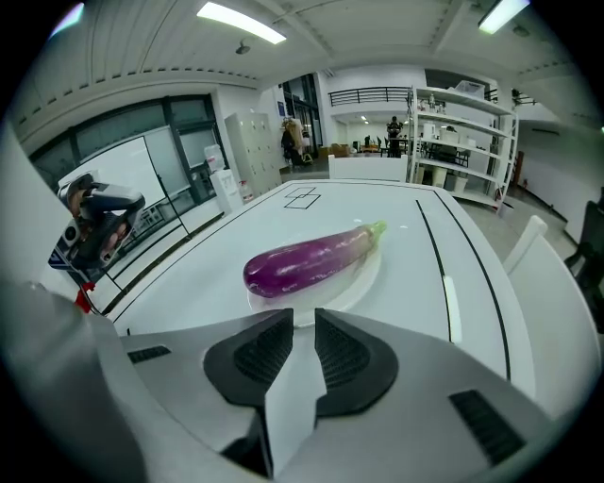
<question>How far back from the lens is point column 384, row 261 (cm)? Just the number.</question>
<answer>15.1</answer>
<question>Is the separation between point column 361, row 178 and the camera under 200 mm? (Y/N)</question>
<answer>N</answer>
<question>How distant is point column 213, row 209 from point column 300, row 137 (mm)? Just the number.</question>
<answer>2649</answer>
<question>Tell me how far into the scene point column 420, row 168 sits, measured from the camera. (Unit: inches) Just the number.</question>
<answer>64.1</answer>
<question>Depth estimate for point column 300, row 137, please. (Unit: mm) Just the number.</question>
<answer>3096</answer>
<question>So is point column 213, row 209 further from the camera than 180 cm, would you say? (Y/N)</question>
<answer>Y</answer>
